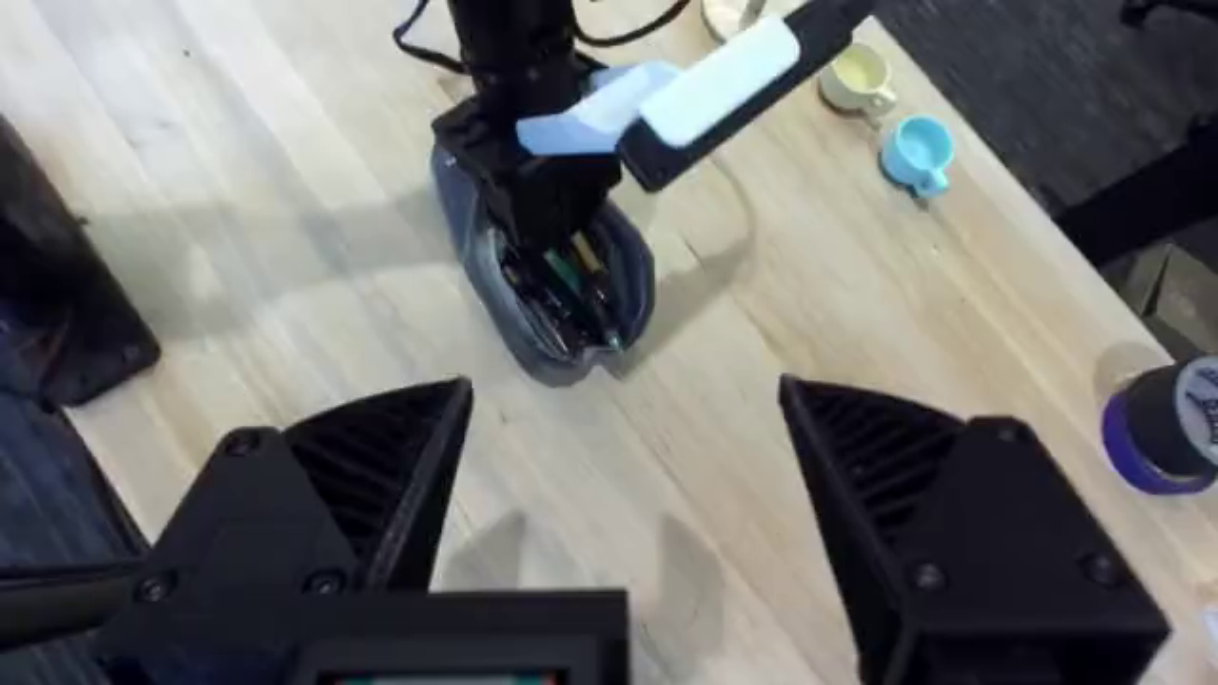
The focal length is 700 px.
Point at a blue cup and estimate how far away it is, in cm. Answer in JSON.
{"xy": [920, 147], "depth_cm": 63.3}
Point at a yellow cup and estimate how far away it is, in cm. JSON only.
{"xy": [861, 77], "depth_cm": 64.1}
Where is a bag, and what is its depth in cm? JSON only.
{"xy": [552, 313], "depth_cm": 52.3}
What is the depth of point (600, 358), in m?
0.55
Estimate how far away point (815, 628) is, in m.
0.53
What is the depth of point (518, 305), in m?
0.51
